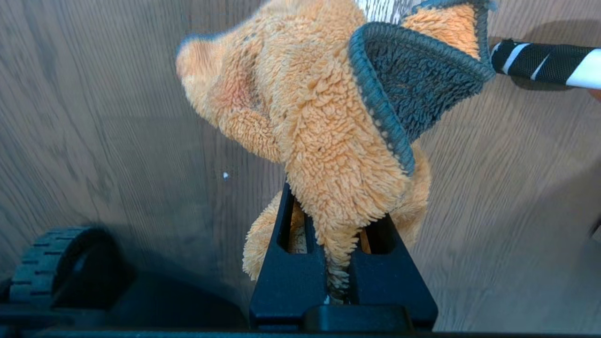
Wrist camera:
<question>Is the spot at <170, 80> nearer the camera than the spot at <35, 179>, or is it the reverse?</question>
<answer>The spot at <170, 80></answer>
<question>farther from camera: the spot at <587, 239> or the spot at <495, 115>?</question>
<answer>The spot at <587, 239></answer>
<question>Quick check: how far is the spot at <587, 239> from the spot at <20, 153>? Roughly is fine. Spell it out.</question>
<answer>Thirty-four inches</answer>
<question>How far into the scene is the spot at <57, 137>, counting from the camera? Roughly is fine. Spell it out.</question>
<answer>Sixteen inches</answer>
<question>What distance is the spot at <20, 153> from the camera at? Roughly is fine. Spell it out.</question>
<answer>Sixteen inches</answer>
<question>What's the depth to the spot at <213, 188>? Roughly is fine. Spell it out.</question>
<answer>Seventeen inches</answer>
<question>Measure how far the spot at <495, 115> and the spot at <170, 80> are from each other. Roughly is fine. Spell it out.</question>
<answer>Seventeen inches</answer>
